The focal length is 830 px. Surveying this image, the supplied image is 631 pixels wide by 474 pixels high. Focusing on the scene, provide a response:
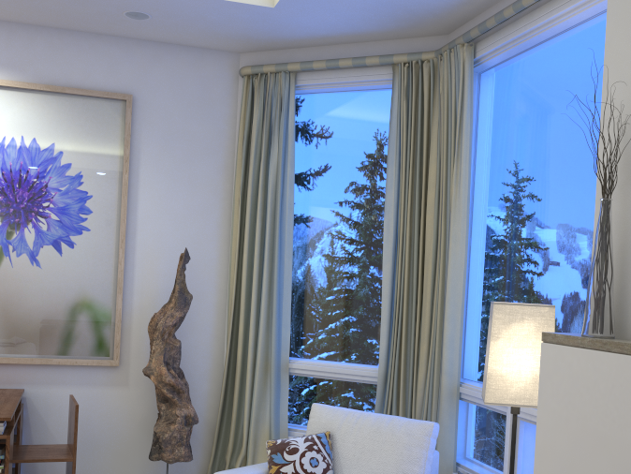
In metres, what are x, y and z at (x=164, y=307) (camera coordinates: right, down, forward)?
(-0.80, 0.38, 4.40)

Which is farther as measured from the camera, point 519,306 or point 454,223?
point 454,223

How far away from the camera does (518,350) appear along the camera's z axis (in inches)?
99.5

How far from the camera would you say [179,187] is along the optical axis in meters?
4.62

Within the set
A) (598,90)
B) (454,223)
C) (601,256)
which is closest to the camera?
(601,256)

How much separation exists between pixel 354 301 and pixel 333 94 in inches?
44.1

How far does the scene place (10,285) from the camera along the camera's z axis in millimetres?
4349

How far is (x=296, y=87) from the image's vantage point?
180 inches

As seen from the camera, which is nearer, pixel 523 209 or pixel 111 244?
pixel 523 209

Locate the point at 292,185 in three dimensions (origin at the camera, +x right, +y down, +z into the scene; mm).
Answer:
(-123, -277, 4506)

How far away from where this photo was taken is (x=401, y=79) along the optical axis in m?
4.22

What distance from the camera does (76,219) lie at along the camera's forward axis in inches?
175

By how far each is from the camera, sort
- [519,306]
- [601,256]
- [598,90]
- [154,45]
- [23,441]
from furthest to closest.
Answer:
[154,45]
[23,441]
[598,90]
[519,306]
[601,256]

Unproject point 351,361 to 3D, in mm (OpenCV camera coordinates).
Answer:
(191, 659, 4364)

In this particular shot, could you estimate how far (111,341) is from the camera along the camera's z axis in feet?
14.7

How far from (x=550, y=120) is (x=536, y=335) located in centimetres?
115

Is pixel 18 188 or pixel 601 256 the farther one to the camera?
pixel 18 188

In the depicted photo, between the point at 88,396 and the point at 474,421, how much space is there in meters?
2.09

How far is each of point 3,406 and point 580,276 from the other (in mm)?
2583

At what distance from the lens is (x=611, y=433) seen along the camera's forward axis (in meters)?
1.89

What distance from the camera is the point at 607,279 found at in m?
2.02

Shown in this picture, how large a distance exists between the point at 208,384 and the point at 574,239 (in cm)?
233

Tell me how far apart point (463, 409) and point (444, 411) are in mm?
90
